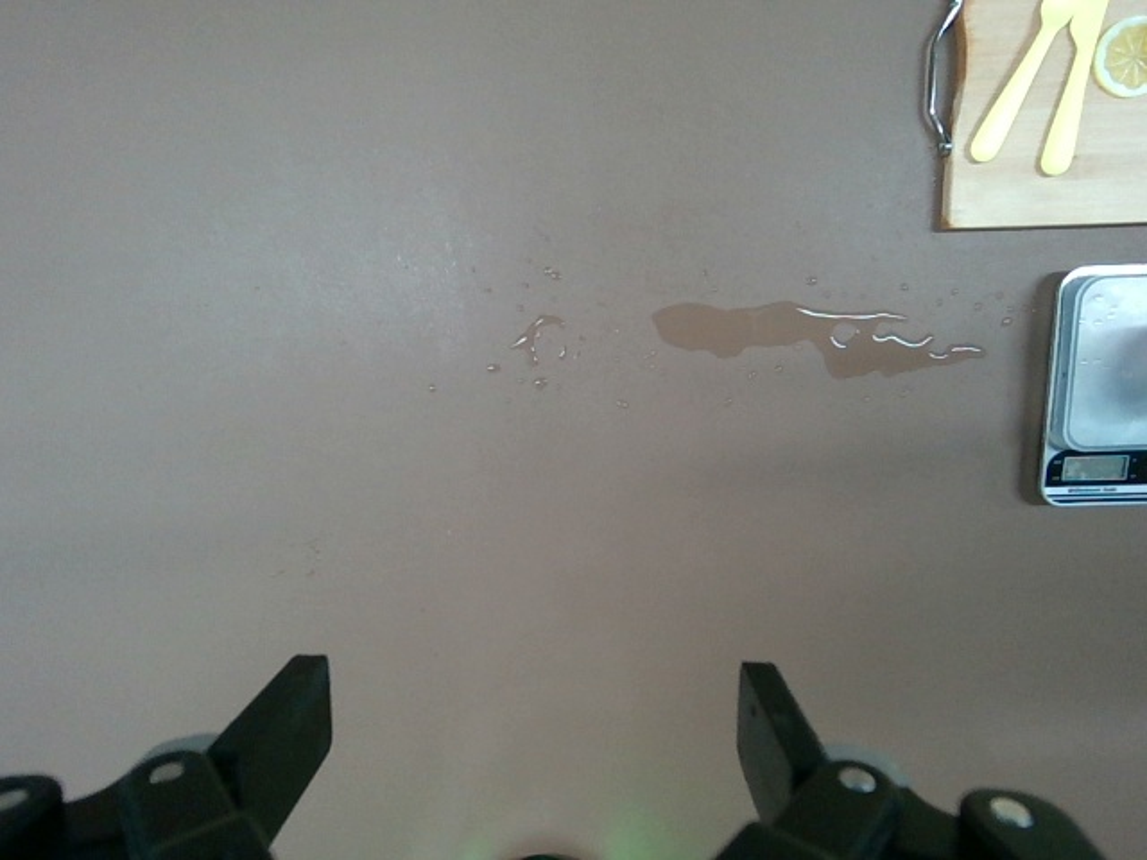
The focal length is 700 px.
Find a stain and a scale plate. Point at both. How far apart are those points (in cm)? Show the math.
Stain: pixel (853, 344), depth ≈ 59.9 cm
Scale plate: pixel (1097, 375), depth ≈ 56.1 cm
Offset across the image ≈ 18.8 cm
Depth offset = 59.9 - 56.1 = 3.8 cm
Straight-line distance = √(offset across the image² + depth offset²) = √(18.8² + 3.8²) = 19.2 cm
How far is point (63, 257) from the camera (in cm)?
59.9
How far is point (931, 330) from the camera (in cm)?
59.5
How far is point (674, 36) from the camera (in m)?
0.553
